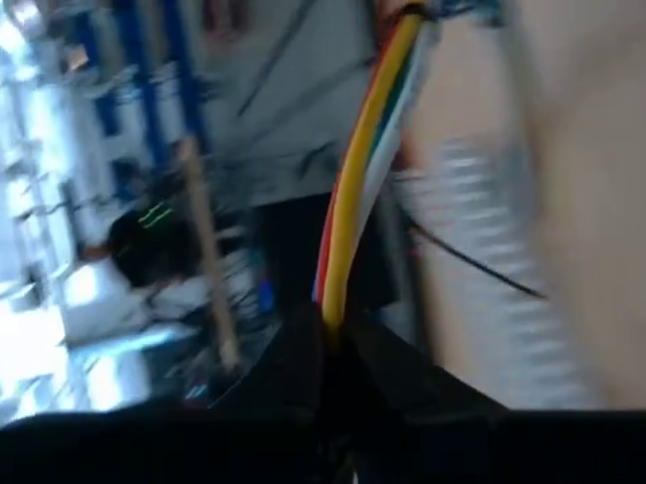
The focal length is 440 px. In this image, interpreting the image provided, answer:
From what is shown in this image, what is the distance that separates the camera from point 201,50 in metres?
3.876

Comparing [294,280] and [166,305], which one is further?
[166,305]

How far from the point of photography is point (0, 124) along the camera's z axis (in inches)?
142.70

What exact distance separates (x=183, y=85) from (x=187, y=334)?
87.10 inches

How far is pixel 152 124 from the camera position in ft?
12.686

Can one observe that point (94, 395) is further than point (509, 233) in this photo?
Yes

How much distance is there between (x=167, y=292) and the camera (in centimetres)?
312.4

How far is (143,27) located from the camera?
12.734 ft

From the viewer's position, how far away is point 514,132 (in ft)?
1.031

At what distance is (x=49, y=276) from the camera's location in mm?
3602

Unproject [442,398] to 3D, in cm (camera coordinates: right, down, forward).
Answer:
(1.7, 2.2, 6.2)

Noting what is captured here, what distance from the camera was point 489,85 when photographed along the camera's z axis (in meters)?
0.329

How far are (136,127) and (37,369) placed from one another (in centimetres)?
227.1

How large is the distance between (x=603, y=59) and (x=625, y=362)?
6.90 inches

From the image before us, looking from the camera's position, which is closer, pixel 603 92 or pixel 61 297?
pixel 603 92

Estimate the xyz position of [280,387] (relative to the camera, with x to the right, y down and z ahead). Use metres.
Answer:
(-0.006, 0.022, 0.064)

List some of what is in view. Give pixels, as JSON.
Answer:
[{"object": "cables", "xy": [364, 149]}]

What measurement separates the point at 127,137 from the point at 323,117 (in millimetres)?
2373
